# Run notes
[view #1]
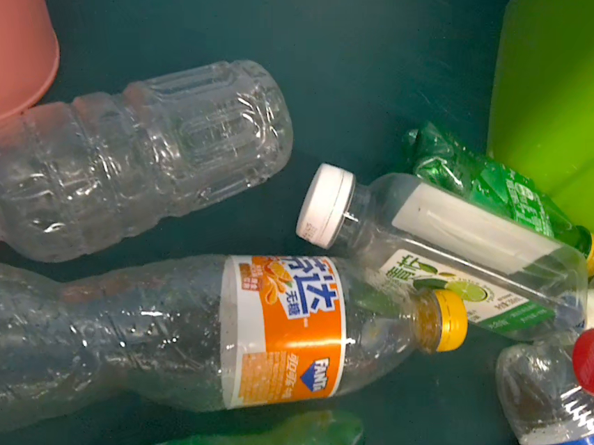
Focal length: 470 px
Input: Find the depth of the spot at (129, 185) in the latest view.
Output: Around 21.2 centimeters.
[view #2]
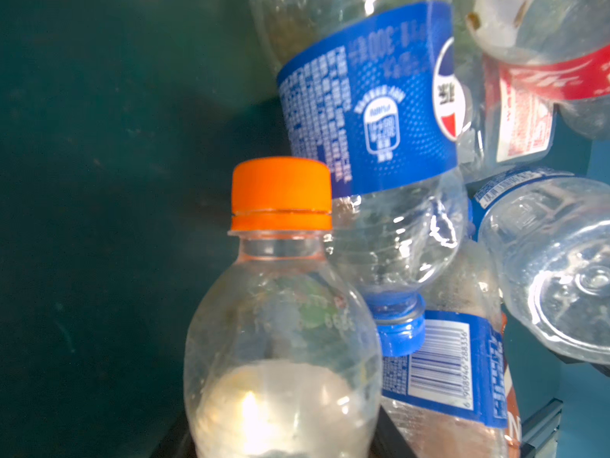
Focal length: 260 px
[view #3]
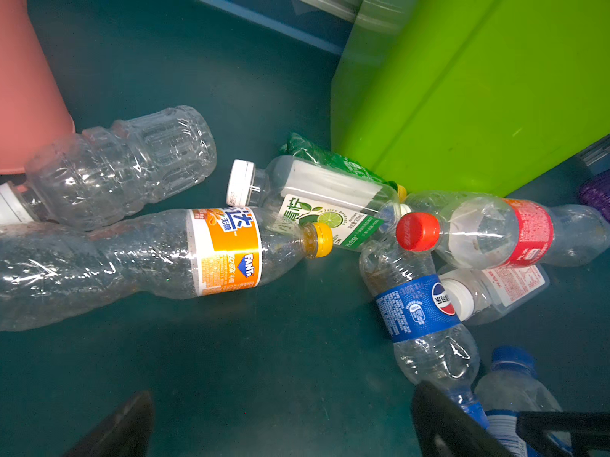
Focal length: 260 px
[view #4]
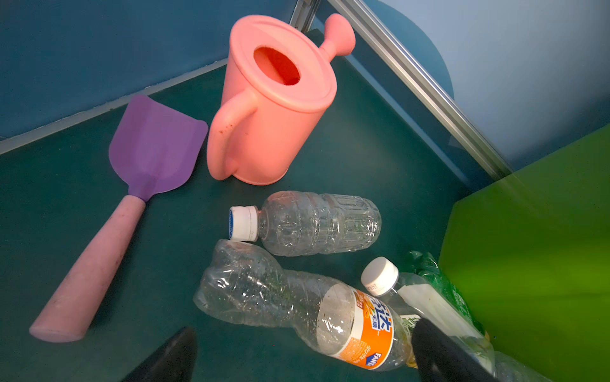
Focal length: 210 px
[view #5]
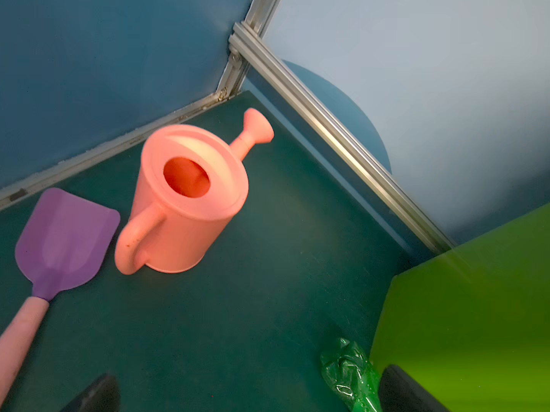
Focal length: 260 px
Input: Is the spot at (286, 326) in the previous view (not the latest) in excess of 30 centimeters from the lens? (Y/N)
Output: N
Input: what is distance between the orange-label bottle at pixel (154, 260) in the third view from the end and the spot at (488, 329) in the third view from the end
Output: Just about 34.9 centimeters.
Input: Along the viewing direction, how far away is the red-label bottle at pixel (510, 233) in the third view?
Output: About 21.7 centimeters.
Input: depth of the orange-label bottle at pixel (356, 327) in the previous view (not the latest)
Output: Approximately 18.0 centimeters.
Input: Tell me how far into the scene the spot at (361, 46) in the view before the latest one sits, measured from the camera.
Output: I'd say 43.3 centimeters.
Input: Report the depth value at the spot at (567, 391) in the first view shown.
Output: I'd estimate 22.2 centimeters.
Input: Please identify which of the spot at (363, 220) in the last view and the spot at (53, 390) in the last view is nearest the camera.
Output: The nearer one is the spot at (53, 390) in the last view.
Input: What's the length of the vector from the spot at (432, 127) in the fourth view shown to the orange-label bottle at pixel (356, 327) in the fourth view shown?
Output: They're about 44.2 centimeters apart.
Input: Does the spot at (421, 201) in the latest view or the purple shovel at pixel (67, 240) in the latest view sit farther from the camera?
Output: The more distant is the spot at (421, 201) in the latest view.
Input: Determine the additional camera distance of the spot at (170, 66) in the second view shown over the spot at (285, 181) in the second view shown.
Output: 2.1 centimeters more distance.
